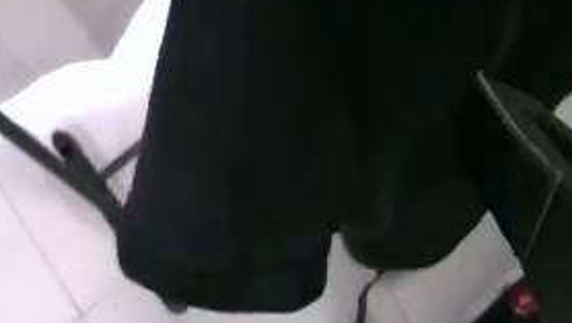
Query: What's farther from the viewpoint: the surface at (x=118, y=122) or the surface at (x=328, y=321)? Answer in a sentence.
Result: Between the surface at (x=118, y=122) and the surface at (x=328, y=321), the object deeper in the scene is the surface at (x=118, y=122).
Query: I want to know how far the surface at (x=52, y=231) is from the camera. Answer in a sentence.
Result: The surface at (x=52, y=231) lies at roughly 109.9 centimeters from the camera.
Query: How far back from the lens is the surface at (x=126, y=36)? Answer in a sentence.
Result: Along the camera's viewing axis, the surface at (x=126, y=36) is 123.5 centimeters out.
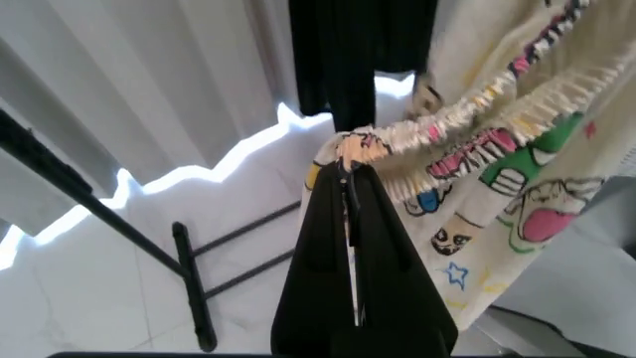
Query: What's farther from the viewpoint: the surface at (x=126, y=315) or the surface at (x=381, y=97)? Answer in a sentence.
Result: Between the surface at (x=126, y=315) and the surface at (x=381, y=97), the object deeper in the scene is the surface at (x=381, y=97).
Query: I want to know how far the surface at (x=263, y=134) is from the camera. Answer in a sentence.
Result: The surface at (x=263, y=134) lies at roughly 111.3 centimeters from the camera.
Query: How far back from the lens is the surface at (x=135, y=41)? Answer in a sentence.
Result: Along the camera's viewing axis, the surface at (x=135, y=41) is 74.0 centimeters out.
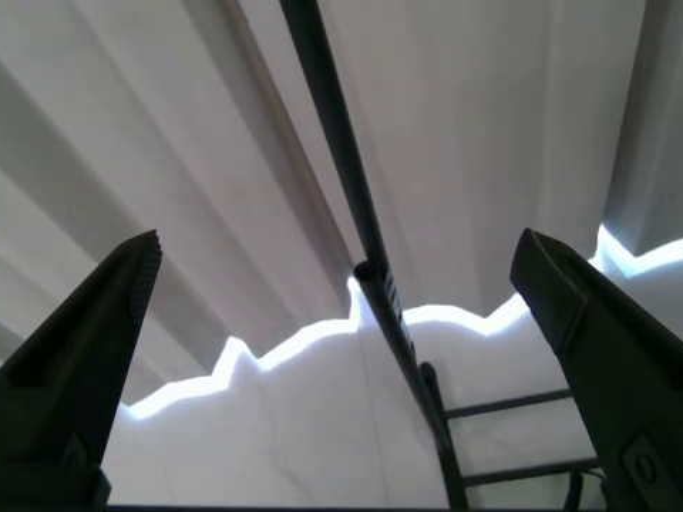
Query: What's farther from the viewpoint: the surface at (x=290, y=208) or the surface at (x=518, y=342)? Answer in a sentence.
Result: Between the surface at (x=290, y=208) and the surface at (x=518, y=342), the object deeper in the scene is the surface at (x=518, y=342).
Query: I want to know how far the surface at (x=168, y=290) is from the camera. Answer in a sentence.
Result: The surface at (x=168, y=290) lies at roughly 101.4 centimeters from the camera.
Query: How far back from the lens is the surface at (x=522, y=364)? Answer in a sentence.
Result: Along the camera's viewing axis, the surface at (x=522, y=364) is 108.3 centimeters out.
